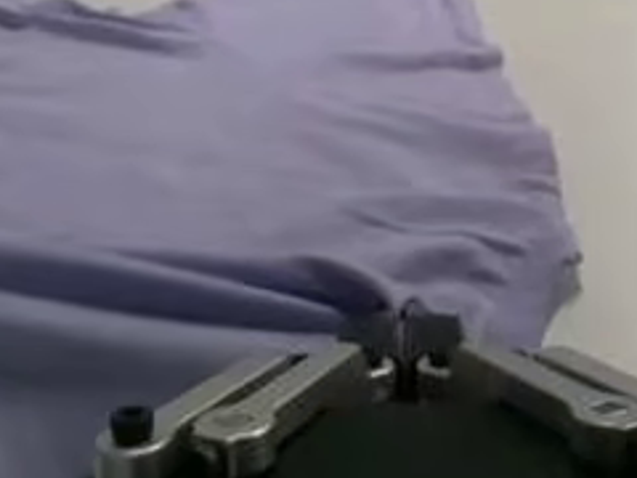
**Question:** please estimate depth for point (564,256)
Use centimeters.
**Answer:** 32.1 cm

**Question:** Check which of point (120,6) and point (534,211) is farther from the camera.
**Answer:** point (120,6)

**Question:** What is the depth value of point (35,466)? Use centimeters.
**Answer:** 26.3 cm

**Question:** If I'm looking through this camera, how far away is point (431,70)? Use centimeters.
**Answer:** 44.4 cm

